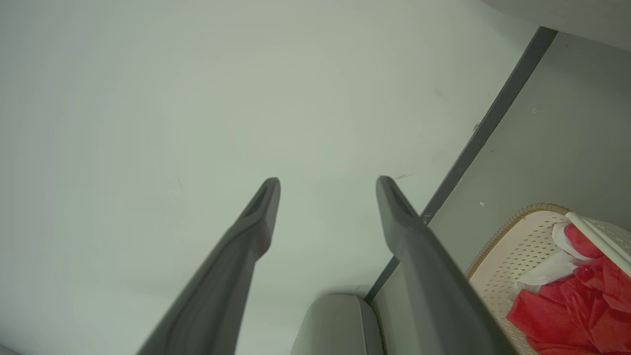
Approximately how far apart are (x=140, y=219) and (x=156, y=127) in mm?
349

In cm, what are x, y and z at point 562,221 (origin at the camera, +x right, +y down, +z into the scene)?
(34.8, 6.3, 33.1)

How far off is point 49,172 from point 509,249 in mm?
1005

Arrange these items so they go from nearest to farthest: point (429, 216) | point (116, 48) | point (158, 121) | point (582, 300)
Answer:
point (582, 300), point (116, 48), point (158, 121), point (429, 216)

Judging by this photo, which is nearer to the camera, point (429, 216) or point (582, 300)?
point (582, 300)

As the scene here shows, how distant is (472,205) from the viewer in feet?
2.10

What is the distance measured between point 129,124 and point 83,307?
1.10 metres

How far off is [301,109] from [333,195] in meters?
0.30

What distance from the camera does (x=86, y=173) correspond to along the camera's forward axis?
0.59m

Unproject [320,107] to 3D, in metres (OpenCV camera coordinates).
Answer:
(0.012, -0.152, 0.535)

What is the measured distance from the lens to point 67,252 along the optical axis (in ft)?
2.65

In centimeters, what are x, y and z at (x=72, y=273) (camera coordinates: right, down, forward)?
(-94.3, 37.6, 90.3)

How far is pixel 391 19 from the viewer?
42.1 centimetres

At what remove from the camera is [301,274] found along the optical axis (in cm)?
104.7

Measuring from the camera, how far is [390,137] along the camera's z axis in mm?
599

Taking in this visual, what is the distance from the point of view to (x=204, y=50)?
438mm

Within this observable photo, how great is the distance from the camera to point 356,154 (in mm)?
631

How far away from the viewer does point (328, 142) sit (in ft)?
1.98

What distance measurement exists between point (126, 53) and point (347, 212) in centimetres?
67.0

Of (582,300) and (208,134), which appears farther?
(208,134)

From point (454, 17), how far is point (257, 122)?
1.410 feet

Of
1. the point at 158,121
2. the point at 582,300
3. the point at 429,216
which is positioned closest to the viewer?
the point at 582,300

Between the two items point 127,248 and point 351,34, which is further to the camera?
point 127,248
